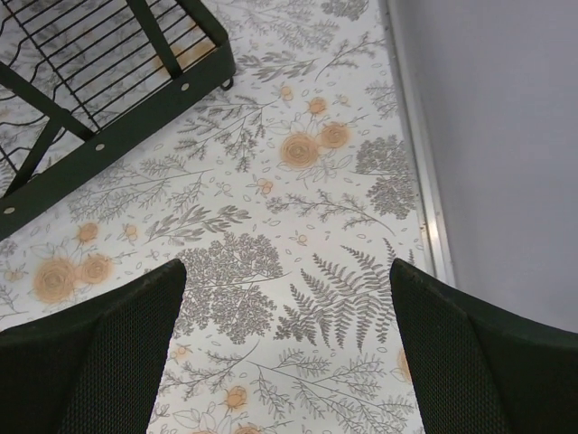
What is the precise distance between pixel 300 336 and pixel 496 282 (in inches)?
7.19

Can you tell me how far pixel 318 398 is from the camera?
1.069ft

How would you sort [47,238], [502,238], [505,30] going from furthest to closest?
1. [47,238]
2. [502,238]
3. [505,30]

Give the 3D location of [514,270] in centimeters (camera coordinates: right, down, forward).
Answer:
(18.3, 4.0, 28.6)

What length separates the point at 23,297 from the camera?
1.141 feet

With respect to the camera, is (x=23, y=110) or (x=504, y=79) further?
(x=23, y=110)

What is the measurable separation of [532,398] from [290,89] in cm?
37.3

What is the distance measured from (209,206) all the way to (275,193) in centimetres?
6.9

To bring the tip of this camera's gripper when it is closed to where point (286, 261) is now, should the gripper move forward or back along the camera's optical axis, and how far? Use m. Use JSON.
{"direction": "forward", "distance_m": 0.202}

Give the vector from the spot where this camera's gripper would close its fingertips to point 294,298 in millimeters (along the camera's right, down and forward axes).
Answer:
(7, 56, 194)

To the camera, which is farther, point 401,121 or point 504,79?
point 401,121

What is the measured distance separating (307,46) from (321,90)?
0.057 m

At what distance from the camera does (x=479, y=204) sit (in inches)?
12.75

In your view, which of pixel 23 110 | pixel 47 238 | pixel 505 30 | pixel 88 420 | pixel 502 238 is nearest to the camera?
pixel 88 420

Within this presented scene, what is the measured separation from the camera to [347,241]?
35.4 cm

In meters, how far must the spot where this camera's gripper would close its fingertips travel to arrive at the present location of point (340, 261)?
0.209

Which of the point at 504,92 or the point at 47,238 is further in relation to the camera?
the point at 47,238

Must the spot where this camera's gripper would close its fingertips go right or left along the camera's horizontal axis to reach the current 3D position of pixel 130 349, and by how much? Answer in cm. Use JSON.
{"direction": "left", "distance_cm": 4.3}

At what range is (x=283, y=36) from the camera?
40.1 cm

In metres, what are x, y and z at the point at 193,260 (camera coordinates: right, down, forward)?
(-0.095, 0.040, 0.352)

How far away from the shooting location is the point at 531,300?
0.270m

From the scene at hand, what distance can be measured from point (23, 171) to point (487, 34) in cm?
39.9

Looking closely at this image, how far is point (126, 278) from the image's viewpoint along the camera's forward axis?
35.0 cm

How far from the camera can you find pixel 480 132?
0.309 meters

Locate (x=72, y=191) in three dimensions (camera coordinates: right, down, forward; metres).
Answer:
(-0.214, -0.029, 0.348)

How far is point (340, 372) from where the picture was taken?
33.0 centimetres
